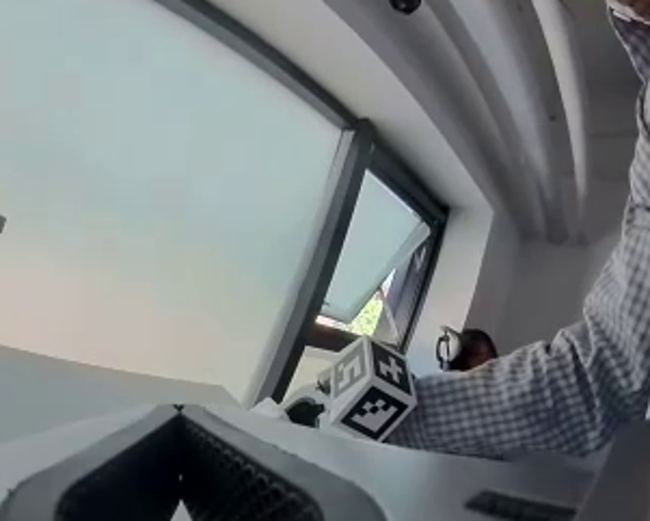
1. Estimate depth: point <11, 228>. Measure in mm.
546 mm
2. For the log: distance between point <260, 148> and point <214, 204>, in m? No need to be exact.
0.27 m
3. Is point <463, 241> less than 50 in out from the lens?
no
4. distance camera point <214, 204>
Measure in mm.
999 mm
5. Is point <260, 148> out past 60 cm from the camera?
yes
